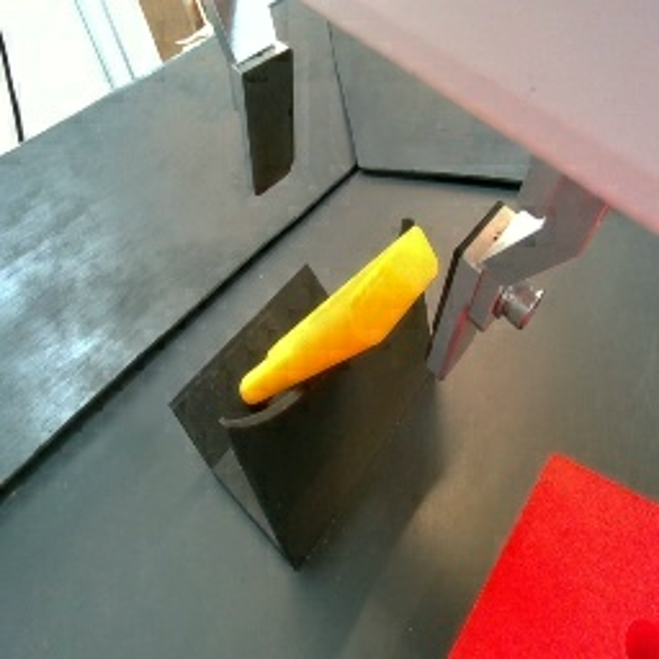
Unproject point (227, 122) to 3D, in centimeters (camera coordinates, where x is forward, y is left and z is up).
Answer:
(43.6, 10.2, 17.1)

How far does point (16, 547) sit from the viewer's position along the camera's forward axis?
0.862 ft

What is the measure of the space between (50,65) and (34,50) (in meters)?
0.016

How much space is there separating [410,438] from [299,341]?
3.46 inches

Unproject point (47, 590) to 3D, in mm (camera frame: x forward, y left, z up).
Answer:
(231, 159, -113)

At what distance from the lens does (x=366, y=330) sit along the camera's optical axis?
0.127 meters

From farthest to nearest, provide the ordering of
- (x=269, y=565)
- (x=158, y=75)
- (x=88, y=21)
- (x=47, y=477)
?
(x=88, y=21)
(x=158, y=75)
(x=47, y=477)
(x=269, y=565)

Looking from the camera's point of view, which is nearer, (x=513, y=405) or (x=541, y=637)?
(x=541, y=637)

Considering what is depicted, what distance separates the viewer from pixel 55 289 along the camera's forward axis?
1.127 ft

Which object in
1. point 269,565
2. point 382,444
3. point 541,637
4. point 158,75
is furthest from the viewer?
point 158,75

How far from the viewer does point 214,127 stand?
430 mm

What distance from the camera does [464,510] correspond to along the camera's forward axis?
0.596ft

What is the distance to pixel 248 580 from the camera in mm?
195

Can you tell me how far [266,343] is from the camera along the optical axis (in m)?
0.269

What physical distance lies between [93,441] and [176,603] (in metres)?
0.155

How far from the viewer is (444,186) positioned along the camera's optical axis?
38.4 centimetres

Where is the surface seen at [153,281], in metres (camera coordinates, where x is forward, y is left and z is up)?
(0.369, 0.155, 0.035)

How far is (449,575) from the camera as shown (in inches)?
6.57

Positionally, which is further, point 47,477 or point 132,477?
point 47,477

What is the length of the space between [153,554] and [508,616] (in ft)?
0.620

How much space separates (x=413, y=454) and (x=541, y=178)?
13.9cm

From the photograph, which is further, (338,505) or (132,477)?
(132,477)

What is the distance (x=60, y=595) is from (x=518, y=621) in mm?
240
